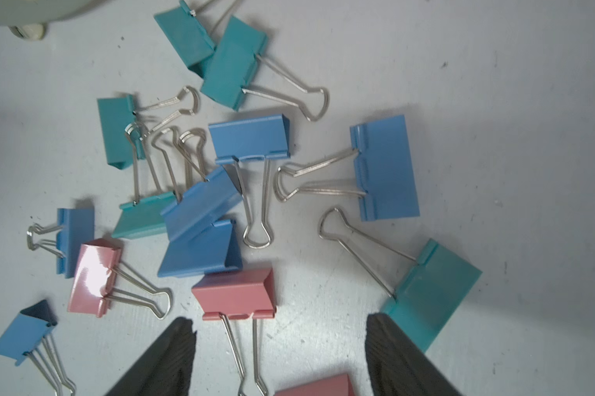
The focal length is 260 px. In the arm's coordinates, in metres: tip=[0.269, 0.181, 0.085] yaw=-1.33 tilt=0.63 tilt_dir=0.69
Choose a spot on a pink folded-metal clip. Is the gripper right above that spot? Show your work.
Pink folded-metal clip: at (237, 294)
Spot straight below the gripper: (301, 278)
Offset right in the image ≈ -0.035 m
Offset up in the image ≈ -0.009 m
Image right, in the arm's axes = (cos(yaw), sin(yaw)) = (cos(-1.33), sin(-1.33)) = (0.238, -0.971)
Image up, in the arm's axes = (-sin(yaw), cos(yaw)) = (0.971, 0.238)
Move = offset right × image right + offset up × image up = -0.035 × (0.238, -0.971) + (-0.009) × (0.971, 0.238) = (-0.017, 0.032) m
Goal = tip + move = (0.269, 0.181) + (-0.017, 0.032) = (0.252, 0.213) m
Distance to move = √((-0.017)² + 0.032²) = 0.036 m
Lined up (within 0.02 m)? 0.036 ≥ 0.02, so no
